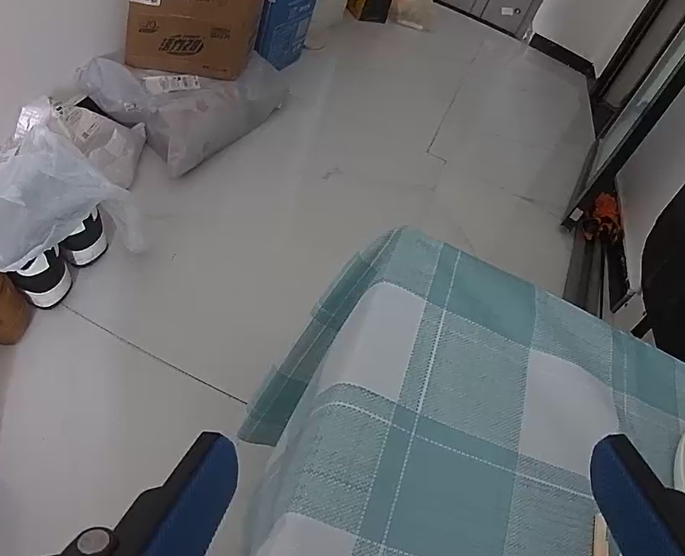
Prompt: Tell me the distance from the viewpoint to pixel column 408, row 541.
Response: Roughly 191 millimeters

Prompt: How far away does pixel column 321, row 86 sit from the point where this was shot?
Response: Roughly 1238 millimeters

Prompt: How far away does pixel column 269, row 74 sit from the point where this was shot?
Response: Roughly 1044 millimeters

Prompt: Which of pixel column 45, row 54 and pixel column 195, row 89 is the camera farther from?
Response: Pixel column 195, row 89

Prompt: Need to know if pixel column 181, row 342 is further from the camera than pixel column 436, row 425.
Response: Yes

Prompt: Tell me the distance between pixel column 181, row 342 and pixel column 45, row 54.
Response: Roughly 612 millimeters

